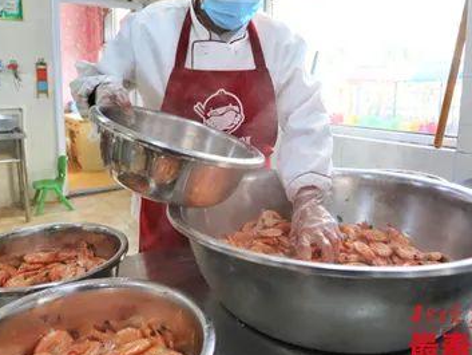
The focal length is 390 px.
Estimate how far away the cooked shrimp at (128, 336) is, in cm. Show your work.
Edges: (115, 339), (140, 331)
Physical size ≈ 4.5 cm
Size in the image = sqrt((140 - 115)^2 + (339 - 331)^2) = 26 px
Depth = focal length * physical size / size in the image = 390 * 4.5 / 26 = 67.5 cm
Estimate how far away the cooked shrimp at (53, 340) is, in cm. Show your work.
Edges: (33, 352), (70, 333)
Physical size ≈ 6.7 cm
Size in the image = sqrt((70 - 33)^2 + (352 - 333)^2) = 42 px
Depth = focal length * physical size / size in the image = 390 * 6.7 / 42 = 62.2 cm
